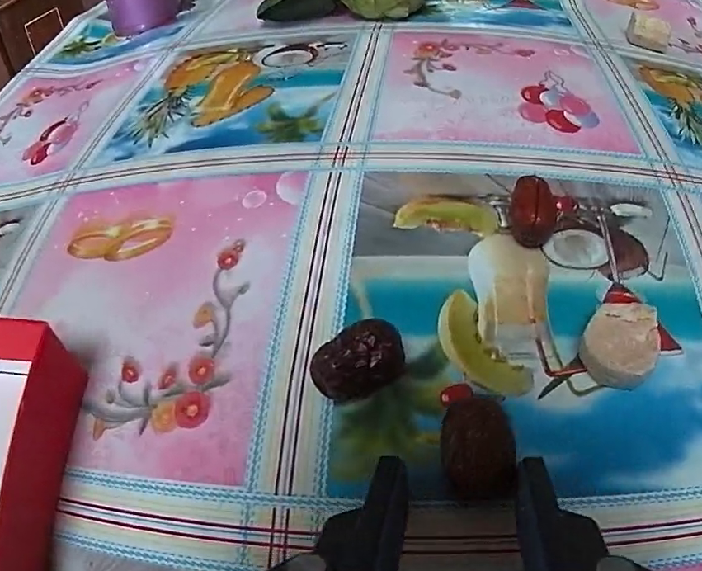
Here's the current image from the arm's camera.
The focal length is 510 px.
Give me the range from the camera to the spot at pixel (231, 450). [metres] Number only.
0.134

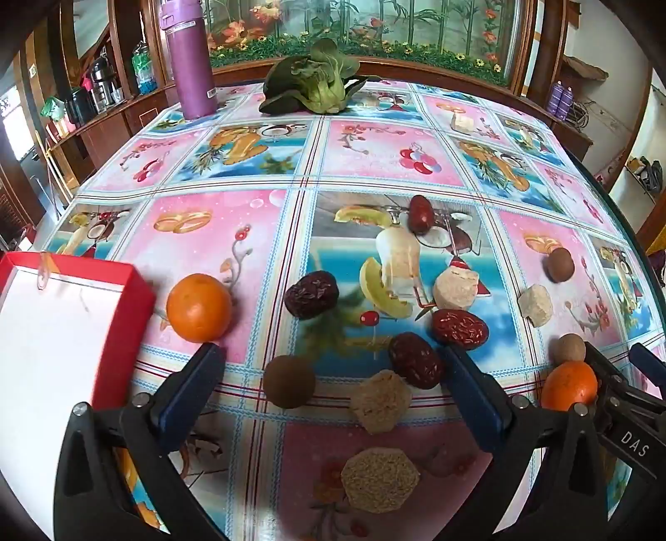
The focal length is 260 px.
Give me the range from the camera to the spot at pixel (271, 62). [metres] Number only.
0.793

